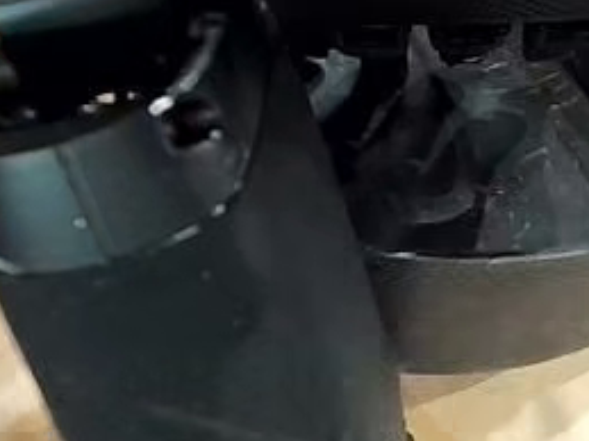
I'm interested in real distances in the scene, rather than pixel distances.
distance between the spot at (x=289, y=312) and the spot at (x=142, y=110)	22mm
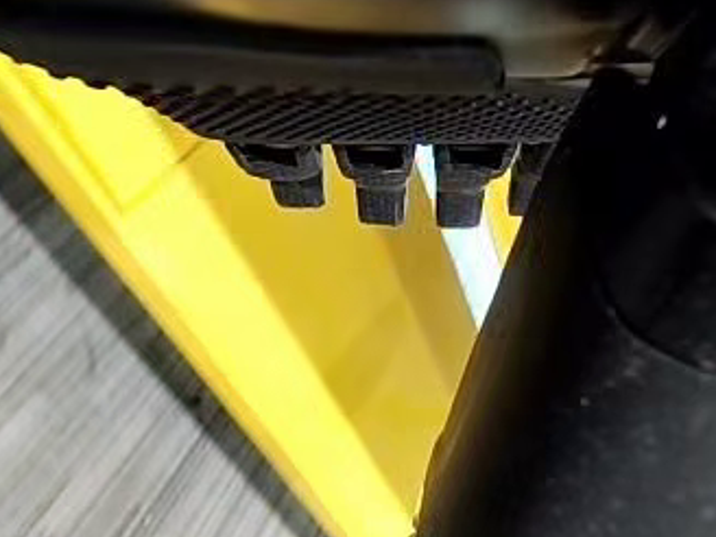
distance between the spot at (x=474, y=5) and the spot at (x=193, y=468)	1034mm
